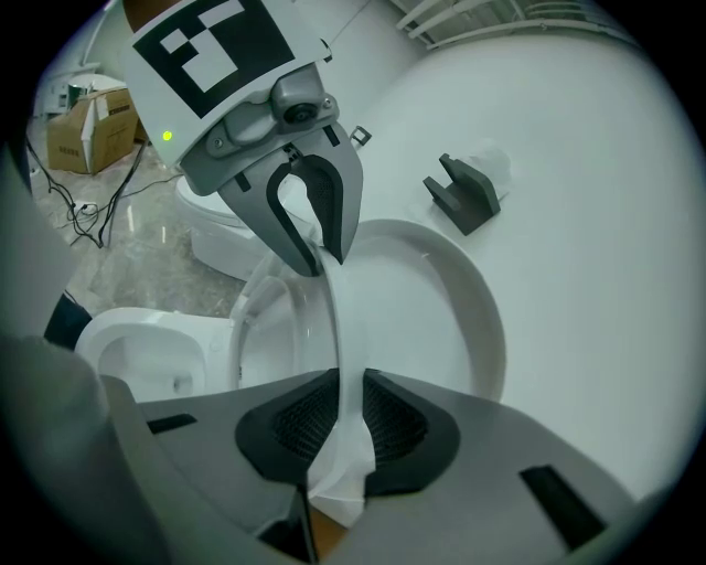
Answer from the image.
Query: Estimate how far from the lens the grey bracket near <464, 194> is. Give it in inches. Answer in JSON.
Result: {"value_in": 12.6}
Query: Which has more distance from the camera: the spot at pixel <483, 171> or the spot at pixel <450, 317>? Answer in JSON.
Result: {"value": "spot at pixel <483, 171>"}
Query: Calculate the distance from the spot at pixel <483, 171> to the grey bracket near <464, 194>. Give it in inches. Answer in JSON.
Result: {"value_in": 2.9}
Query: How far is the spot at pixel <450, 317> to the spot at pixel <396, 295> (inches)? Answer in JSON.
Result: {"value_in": 2.5}
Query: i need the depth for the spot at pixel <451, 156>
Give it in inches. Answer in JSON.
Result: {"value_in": 15.7}
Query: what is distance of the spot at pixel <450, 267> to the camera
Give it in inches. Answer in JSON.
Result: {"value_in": 6.2}
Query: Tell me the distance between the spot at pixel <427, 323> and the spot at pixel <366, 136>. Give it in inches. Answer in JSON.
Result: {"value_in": 54.2}
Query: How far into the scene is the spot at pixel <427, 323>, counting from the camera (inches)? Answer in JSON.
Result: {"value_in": 6.3}
